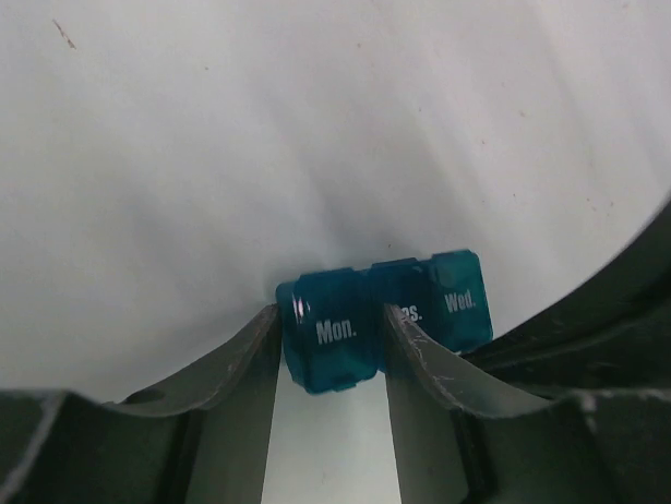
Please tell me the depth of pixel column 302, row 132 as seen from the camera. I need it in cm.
Estimated at 17.4 cm.
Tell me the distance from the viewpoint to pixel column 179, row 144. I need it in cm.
Close to 15.0 cm.
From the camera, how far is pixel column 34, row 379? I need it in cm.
I'd say 12.2 cm.
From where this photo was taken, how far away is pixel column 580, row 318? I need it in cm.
13.5 cm from the camera.
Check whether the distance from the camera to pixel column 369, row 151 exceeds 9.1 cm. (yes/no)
yes
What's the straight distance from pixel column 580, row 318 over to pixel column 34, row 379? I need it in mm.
It comes to 167 mm.
